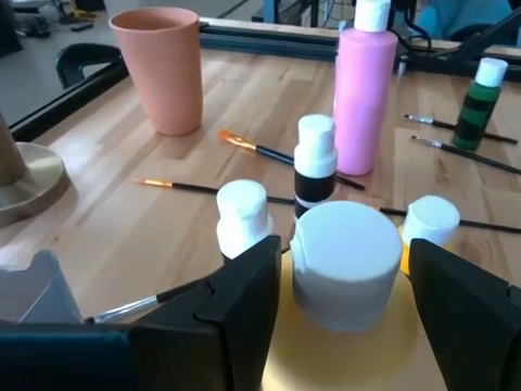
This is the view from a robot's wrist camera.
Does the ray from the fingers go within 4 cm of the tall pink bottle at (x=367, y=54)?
no
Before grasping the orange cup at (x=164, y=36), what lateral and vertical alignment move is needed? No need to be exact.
Move the gripper 15 cm to the left and 9 cm up.
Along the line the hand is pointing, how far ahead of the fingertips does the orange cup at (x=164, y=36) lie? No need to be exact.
Around 27 cm forward.
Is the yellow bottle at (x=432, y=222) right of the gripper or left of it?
I'd say right.
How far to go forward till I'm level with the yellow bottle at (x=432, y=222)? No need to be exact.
That'd be 7 cm.
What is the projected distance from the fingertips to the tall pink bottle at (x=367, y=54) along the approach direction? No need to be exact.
21 cm more.
